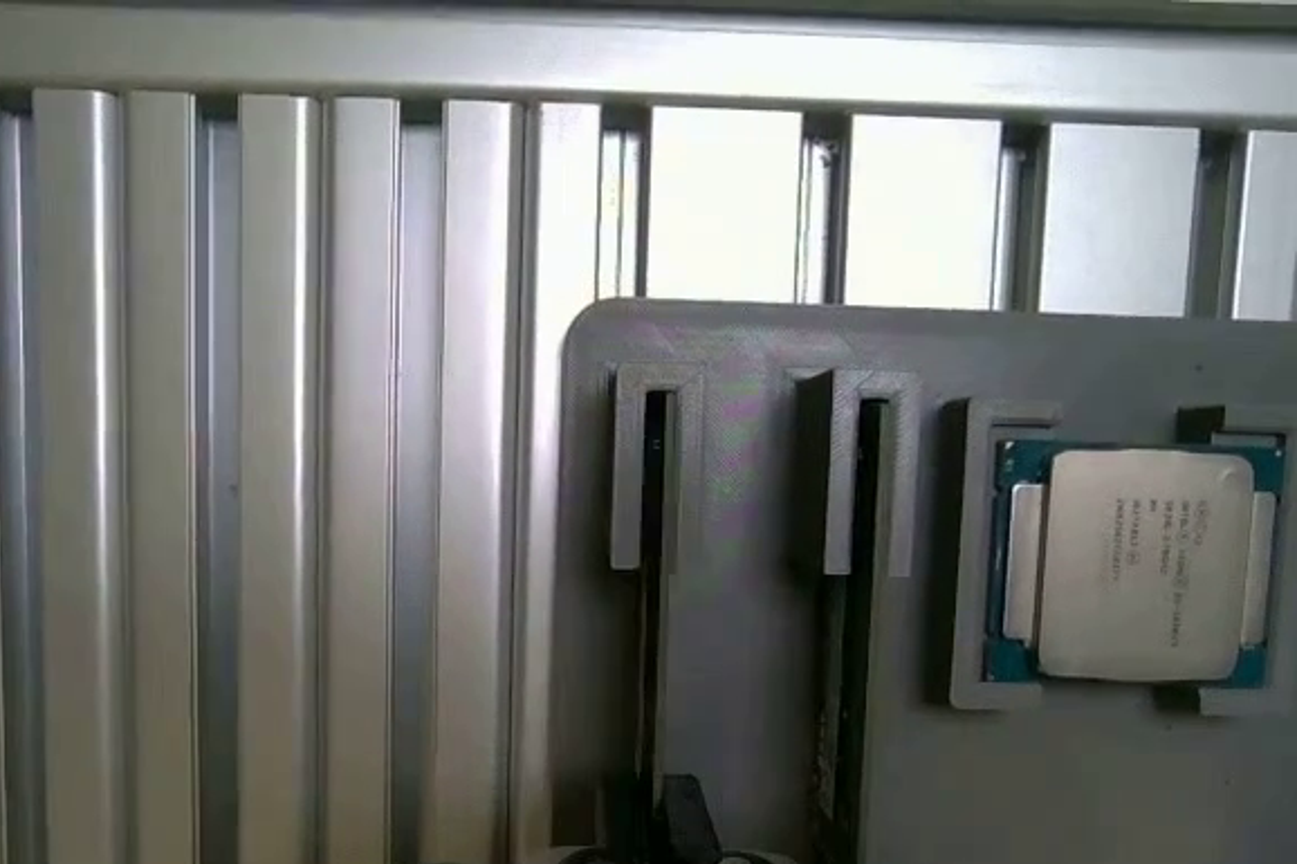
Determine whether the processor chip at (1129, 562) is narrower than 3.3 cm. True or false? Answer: False.
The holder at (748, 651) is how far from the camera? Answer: 17.3 cm.
